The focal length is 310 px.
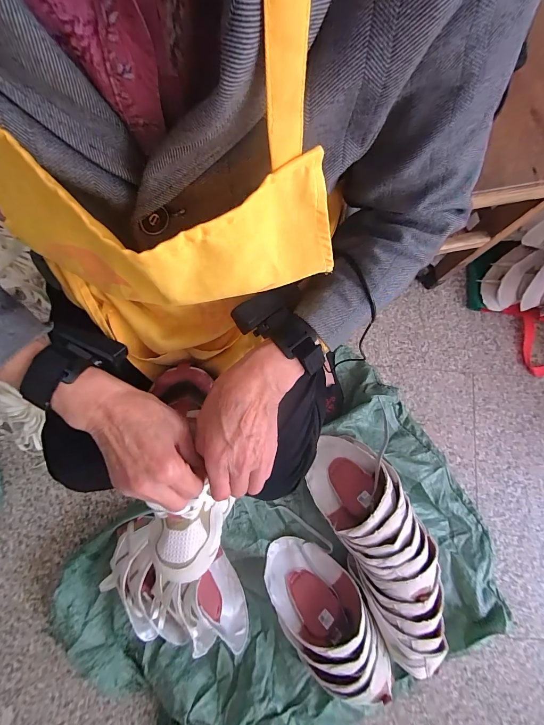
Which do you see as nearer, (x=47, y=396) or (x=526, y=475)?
(x=47, y=396)

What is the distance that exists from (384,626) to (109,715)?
1.814 ft

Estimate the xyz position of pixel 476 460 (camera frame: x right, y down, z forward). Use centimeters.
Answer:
(46.1, 22.2, 70.0)

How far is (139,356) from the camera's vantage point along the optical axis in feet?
1.140

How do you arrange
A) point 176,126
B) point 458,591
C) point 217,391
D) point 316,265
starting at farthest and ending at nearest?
point 458,591 → point 217,391 → point 316,265 → point 176,126

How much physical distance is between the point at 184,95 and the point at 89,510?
0.774 metres

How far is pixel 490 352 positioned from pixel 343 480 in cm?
46.5

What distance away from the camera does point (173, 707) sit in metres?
0.553

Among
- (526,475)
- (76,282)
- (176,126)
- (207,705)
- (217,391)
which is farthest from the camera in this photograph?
(526,475)

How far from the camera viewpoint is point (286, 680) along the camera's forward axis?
0.598 meters

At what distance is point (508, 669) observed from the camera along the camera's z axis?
24.33 inches

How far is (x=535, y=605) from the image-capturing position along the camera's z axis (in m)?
0.640

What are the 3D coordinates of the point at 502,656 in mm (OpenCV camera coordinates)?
(462, 590, 623)

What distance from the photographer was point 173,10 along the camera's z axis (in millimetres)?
131

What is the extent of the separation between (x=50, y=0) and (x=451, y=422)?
0.825 meters

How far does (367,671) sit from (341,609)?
93 mm

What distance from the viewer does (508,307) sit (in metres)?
0.721

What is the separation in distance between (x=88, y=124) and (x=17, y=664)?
92.5cm

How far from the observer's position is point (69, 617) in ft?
1.959

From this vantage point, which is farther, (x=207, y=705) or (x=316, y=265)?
(x=207, y=705)

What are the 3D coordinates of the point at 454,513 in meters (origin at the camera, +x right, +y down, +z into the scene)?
(0.385, 0.319, 0.656)

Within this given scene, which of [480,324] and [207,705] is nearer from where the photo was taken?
[207,705]

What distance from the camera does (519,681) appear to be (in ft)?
2.016
